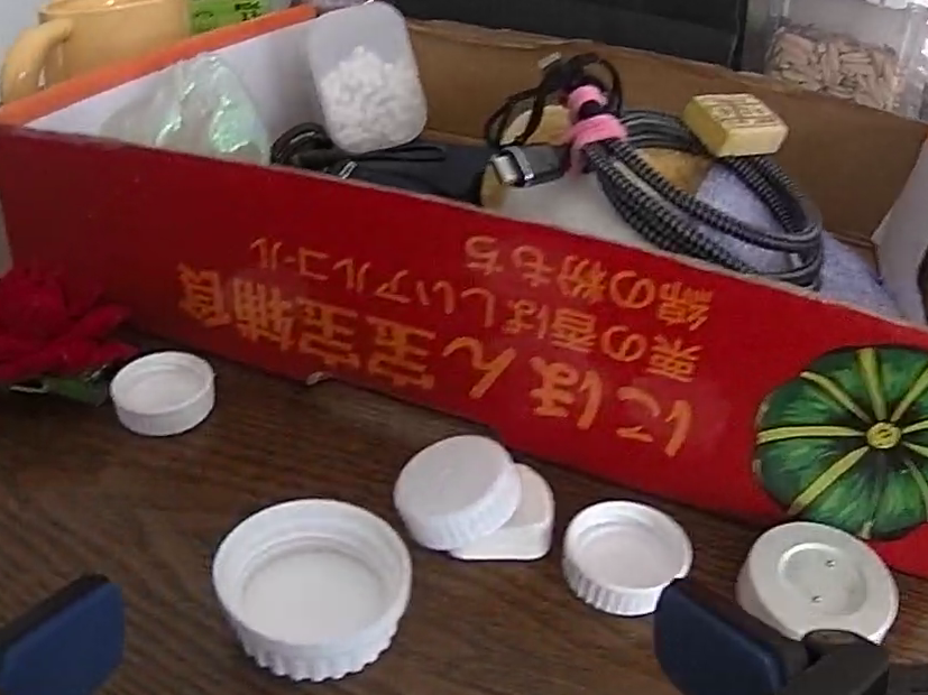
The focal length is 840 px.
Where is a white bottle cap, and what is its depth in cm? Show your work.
Position in the image: (313, 577)
Edges: (216, 590), (410, 590)
Apparent span = 410 - 216 = 194 px
Actual span ≈ 4.0 cm
Depth = focal length × actual span / apparent span = 840 × 4.0 / 194 = 17.3 cm
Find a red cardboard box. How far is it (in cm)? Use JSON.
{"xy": [756, 400], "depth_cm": 18.1}
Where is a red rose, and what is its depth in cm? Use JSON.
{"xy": [27, 324], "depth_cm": 22.5}
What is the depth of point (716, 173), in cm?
25.5
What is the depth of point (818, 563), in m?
0.180
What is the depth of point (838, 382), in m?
0.169
